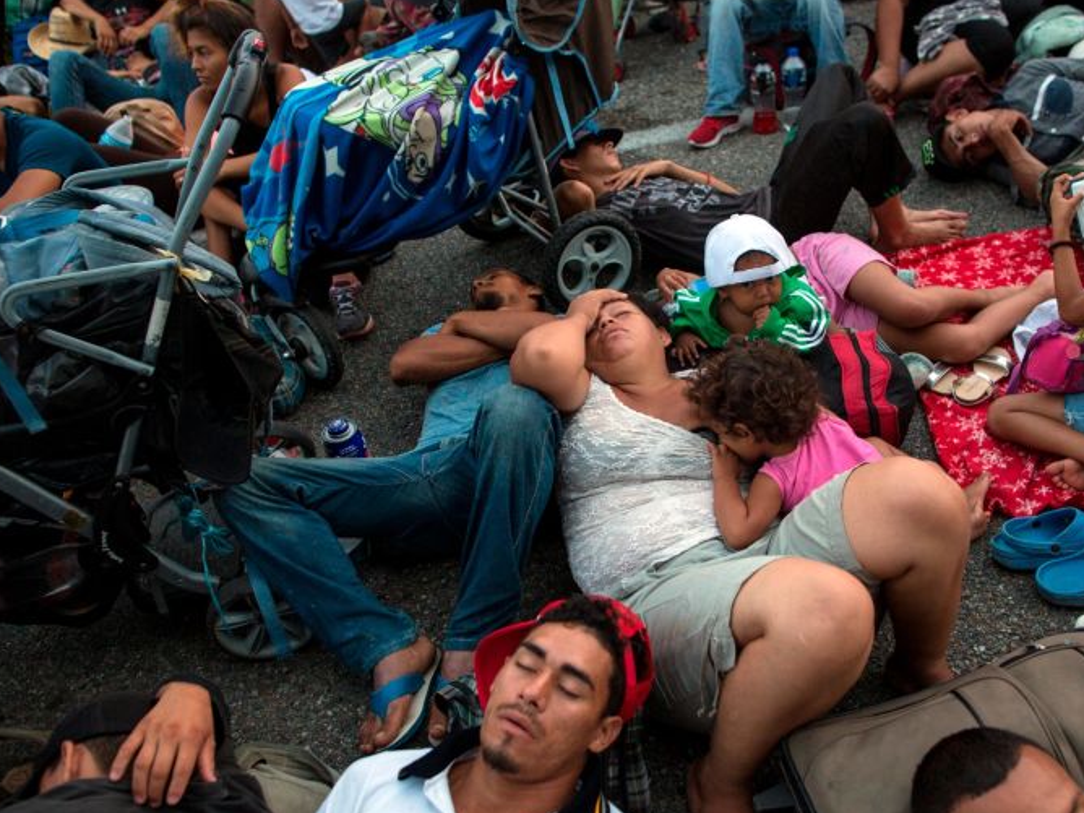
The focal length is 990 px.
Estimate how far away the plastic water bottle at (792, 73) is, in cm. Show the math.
Opposite edges: (791, 46), (796, 101)
Physical size ~ 29.4 cm
Size in pixels = sqrt((796 - 791)**2 + (101 - 46)**2) = 55 px
Distance = focal length * physical size / size in pixels = 990 * 29.4 / 55 = 529.2 cm
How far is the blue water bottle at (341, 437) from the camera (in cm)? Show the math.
Opposite edges: (321, 439), (366, 439)
Physical size ~ 14.6 cm
Size in pixels = 366 - 321 = 45 px
Distance = focal length * physical size / size in pixels = 990 * 14.6 / 45 = 321.2 cm
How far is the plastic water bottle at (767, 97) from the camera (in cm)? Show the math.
Opposite edges: (764, 61), (766, 134)
Physical size ~ 38.9 cm
Size in pixels = sqrt((766 - 764)**2 + (134 - 61)**2) = 73 px
Distance = focal length * physical size / size in pixels = 990 * 38.9 / 73 = 527.5 cm
